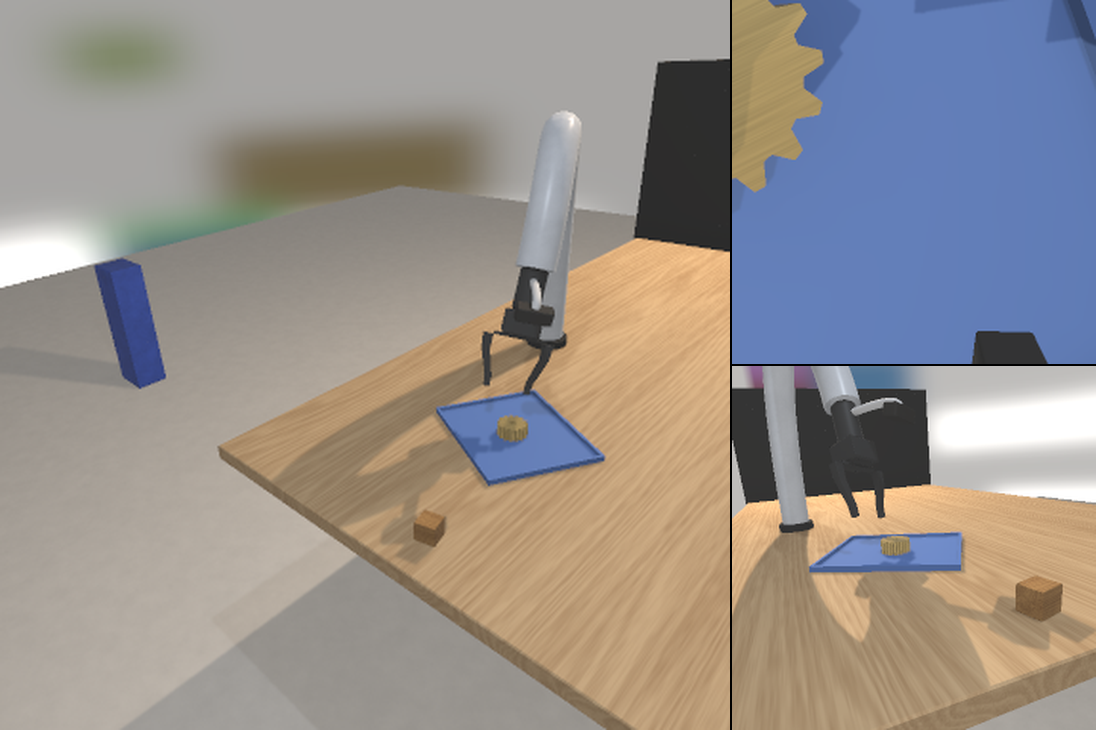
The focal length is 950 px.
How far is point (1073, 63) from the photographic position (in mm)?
246

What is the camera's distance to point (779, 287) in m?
0.231

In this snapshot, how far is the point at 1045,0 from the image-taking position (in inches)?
9.46

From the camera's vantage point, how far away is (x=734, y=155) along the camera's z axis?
0.650 feet
